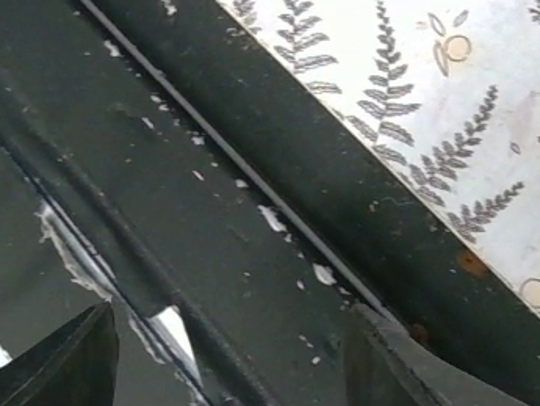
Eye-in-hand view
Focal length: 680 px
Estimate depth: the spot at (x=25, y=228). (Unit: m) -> About 0.258 metres
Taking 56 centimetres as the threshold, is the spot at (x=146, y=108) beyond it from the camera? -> No
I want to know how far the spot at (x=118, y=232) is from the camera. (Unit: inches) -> About 9.6 inches
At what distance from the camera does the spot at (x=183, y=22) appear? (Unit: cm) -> About 24.0 centimetres
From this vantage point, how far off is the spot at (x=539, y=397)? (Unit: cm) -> About 19.2 centimetres
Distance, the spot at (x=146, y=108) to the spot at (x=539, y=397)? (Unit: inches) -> About 6.2 inches
